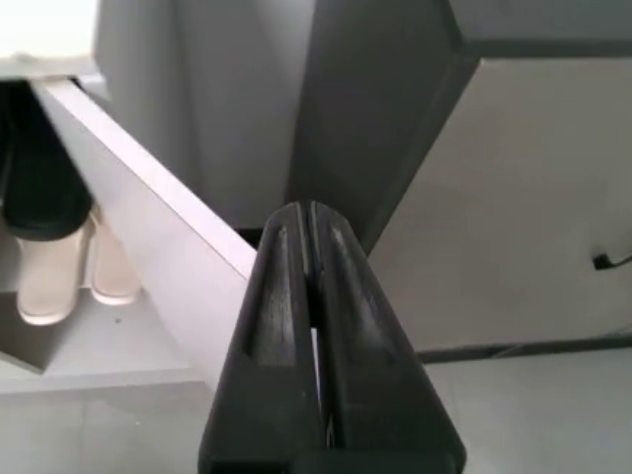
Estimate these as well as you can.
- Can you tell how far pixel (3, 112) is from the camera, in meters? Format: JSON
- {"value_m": 0.441}
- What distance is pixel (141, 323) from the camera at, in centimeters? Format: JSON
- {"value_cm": 84.1}
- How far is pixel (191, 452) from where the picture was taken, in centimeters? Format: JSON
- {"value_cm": 89.0}
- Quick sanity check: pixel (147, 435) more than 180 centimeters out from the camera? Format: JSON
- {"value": false}
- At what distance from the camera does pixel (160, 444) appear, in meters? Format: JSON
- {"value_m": 0.894}
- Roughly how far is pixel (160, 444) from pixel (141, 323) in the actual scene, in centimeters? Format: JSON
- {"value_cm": 25.2}
